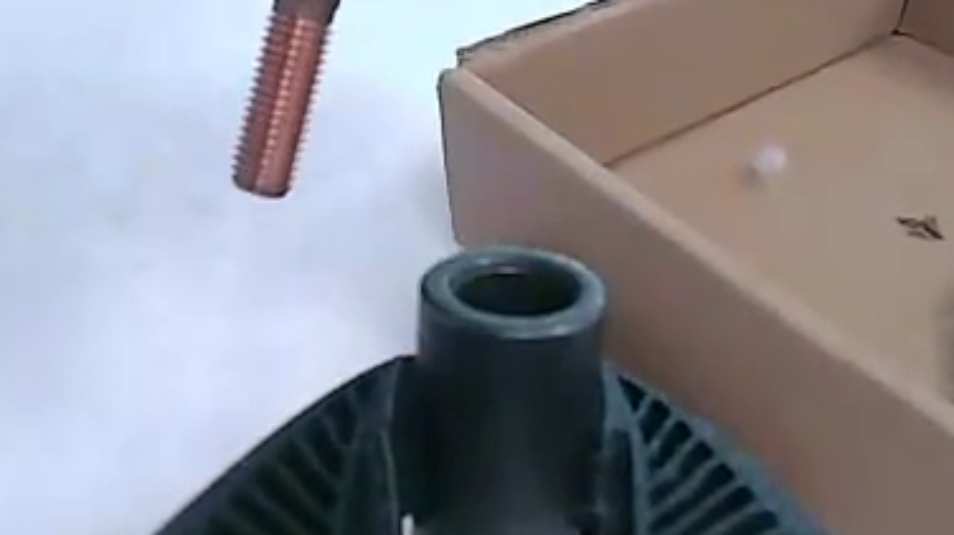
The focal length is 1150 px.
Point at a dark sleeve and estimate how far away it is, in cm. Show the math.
Position in the image: (511, 462)
Edge pixels: (392, 436), (630, 436)
Span in pixels = 630 - 392 = 238 px
Physical span ~ 2.4 cm
Depth = focal length * physical span / span in pixels = 1150 * 2.4 / 238 = 11.6 cm
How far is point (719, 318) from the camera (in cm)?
17.7
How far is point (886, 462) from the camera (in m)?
0.159
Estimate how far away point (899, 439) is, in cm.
15.5
